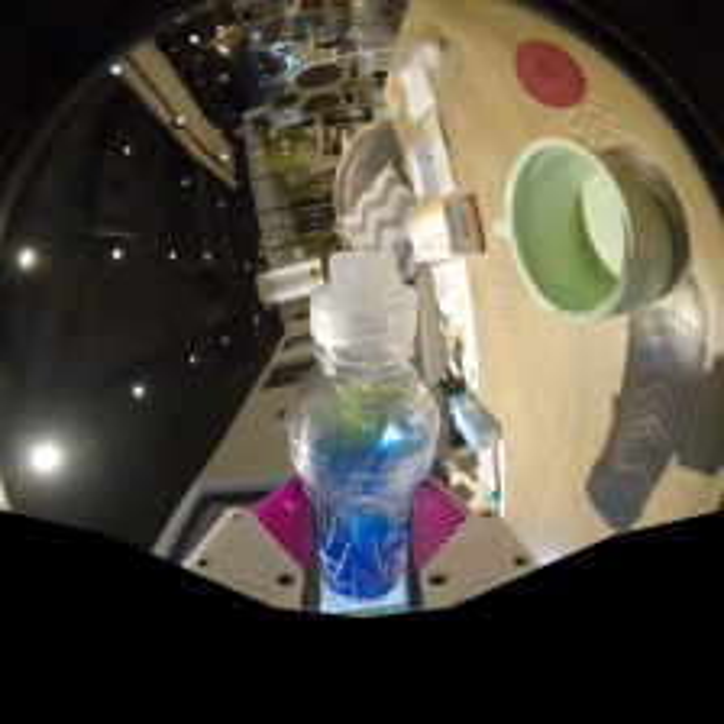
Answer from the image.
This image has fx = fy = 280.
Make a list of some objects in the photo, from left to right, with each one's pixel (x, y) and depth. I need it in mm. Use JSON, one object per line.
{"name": "chair", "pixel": [373, 147], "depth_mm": 953}
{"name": "chevron patterned pillow", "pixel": [379, 218], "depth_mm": 1131}
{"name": "blue and white box", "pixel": [418, 159], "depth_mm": 381}
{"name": "orange and white box", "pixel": [444, 231], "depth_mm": 320}
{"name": "blue and white box", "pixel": [467, 412], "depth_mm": 431}

